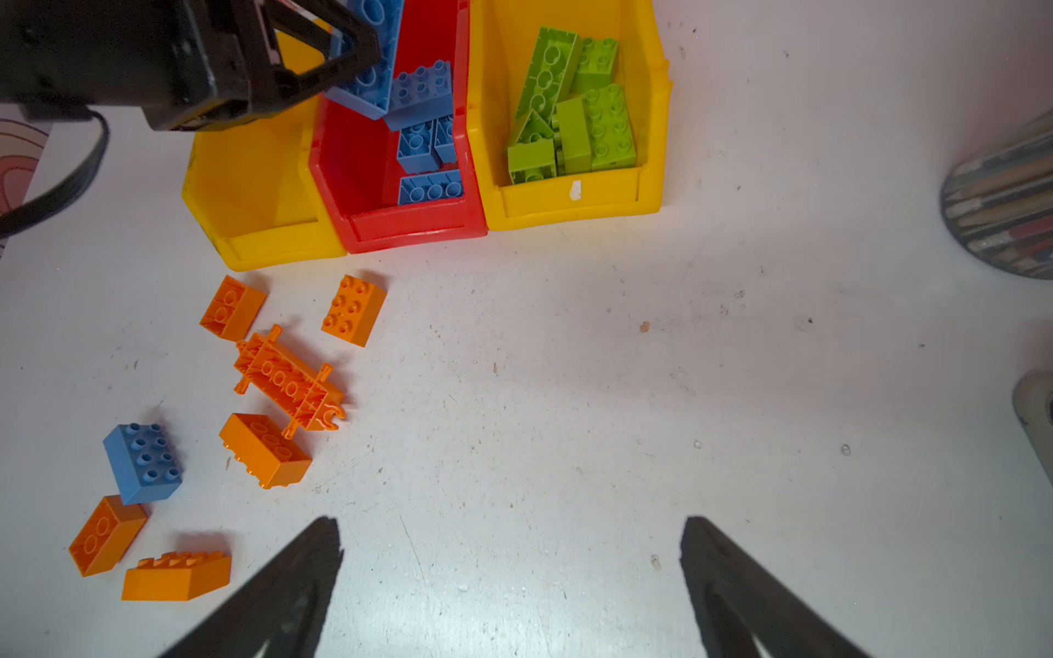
With the camera unmoved, the horizontal direction the blue lego at (144, 464) must move in to be centred is right.
The red container at (356, 170) is the target; the vertical direction the yellow container at (506, 23) needs to travel in the image is down.
Toward the yellow container at (506, 23), the blue lego at (144, 464) needs a camera-frame move of 30.1 centimetres to the right, 33.5 centimetres up and 1.1 centimetres back.
Carrying the blue lego at (144, 464) to the red container at (356, 170) means a horizontal move to the right in the frame.
